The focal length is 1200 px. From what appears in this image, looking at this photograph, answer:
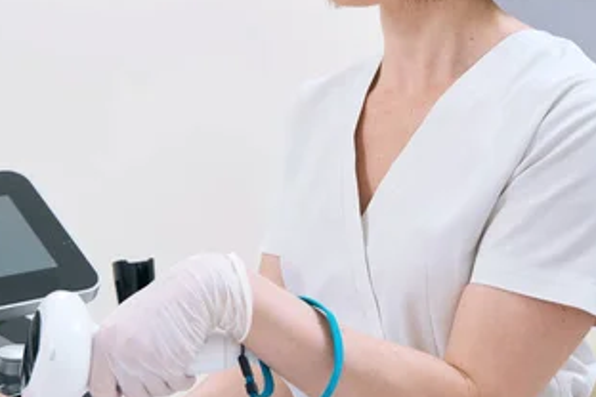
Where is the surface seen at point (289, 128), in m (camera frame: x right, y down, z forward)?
(-0.01, -0.09, 1.59)

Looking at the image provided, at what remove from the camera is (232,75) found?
2522mm

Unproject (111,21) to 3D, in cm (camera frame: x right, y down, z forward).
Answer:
(-37, -35, 234)

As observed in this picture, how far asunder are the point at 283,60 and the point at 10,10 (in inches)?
24.6

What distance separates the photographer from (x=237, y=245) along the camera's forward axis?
2.61 metres

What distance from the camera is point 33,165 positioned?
2.30 metres

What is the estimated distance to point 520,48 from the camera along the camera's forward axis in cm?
138

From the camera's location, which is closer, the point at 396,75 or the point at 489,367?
the point at 489,367

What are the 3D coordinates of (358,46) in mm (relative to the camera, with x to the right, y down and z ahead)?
(133, -337, 2682)

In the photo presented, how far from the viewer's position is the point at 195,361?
1137 millimetres

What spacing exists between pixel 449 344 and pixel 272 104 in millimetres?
1369

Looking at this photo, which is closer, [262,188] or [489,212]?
[489,212]

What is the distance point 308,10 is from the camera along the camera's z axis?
2594 mm

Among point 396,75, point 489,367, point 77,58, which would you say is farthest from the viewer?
point 77,58

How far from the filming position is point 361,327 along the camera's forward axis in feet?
4.55

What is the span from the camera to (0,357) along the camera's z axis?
4.70 ft

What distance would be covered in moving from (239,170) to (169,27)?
1.16ft

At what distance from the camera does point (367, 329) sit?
4.52 ft

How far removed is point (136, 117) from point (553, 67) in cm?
123

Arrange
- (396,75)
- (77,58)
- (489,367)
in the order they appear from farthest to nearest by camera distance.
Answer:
(77,58)
(396,75)
(489,367)

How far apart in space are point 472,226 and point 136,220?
1265 mm

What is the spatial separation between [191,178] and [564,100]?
132 centimetres
